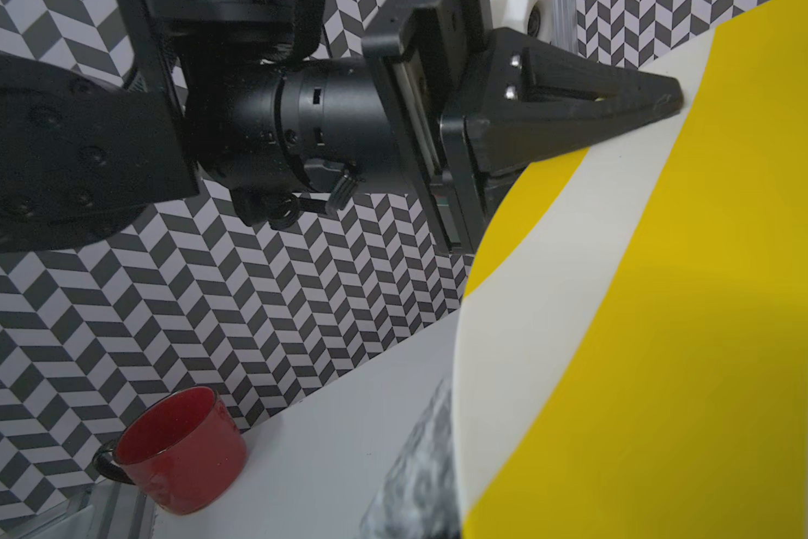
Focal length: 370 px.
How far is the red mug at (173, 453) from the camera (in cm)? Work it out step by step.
Real size: about 11.5 cm
Opposite edges: (142, 414), (212, 500)
Apparent size = sqrt((212 - 142)^2 + (500 - 414)^2) = 111 px
Depth = focal length * real size / apparent size = 370 * 11.5 / 111 = 38.3 cm
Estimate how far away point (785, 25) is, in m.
0.125
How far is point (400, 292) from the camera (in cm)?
56.3
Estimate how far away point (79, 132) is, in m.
0.124
